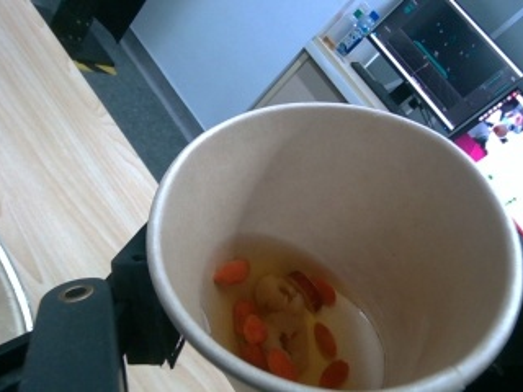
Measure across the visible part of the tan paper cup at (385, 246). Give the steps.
True span ≈ 7.2 cm
Opposite edges: (147, 246), (518, 246)
Apparent span = 518 − 147 = 371 px
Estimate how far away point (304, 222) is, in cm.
12.5
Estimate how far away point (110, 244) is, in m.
0.372
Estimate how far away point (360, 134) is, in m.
0.098
